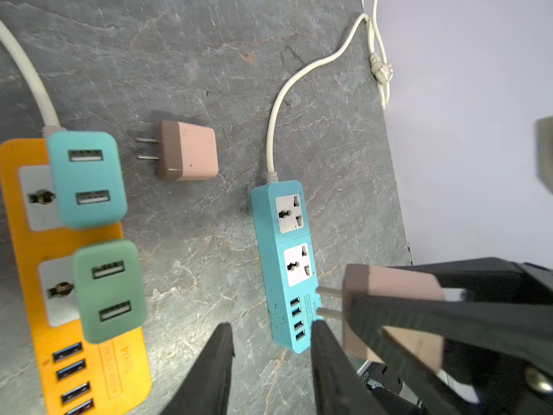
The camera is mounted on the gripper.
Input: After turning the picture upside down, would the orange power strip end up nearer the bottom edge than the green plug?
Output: no
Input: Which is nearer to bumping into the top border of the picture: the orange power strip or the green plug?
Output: the green plug
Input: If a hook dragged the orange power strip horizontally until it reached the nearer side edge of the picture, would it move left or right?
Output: left
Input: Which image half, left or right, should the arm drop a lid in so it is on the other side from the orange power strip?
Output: right
